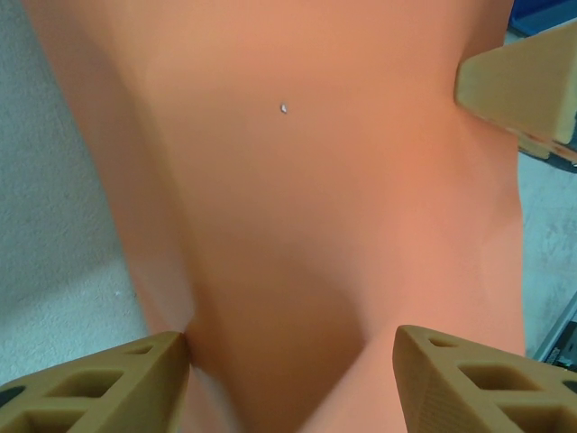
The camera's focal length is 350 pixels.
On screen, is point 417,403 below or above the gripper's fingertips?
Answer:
below
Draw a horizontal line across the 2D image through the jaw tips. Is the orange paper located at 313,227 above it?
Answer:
yes
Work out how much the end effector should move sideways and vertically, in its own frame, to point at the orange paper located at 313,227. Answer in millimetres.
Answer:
right 7 millimetres; up 26 millimetres
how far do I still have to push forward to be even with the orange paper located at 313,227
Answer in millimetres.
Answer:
~17 millimetres
